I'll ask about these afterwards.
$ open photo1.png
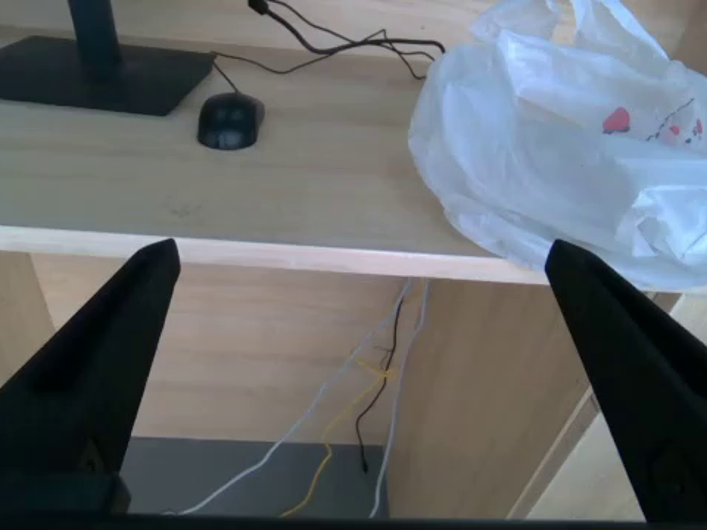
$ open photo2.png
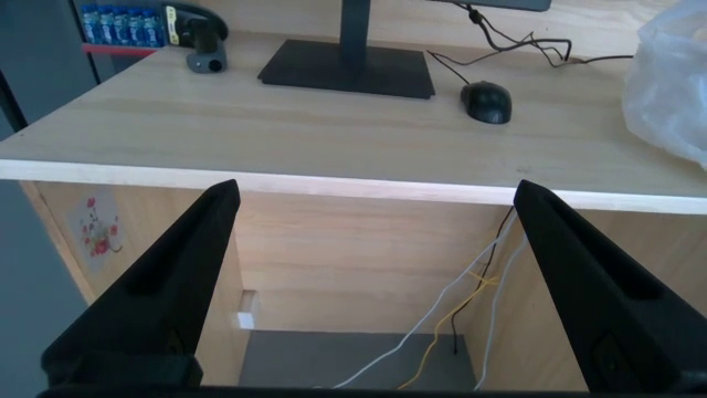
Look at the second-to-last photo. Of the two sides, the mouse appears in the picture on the left.
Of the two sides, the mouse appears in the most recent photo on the right.
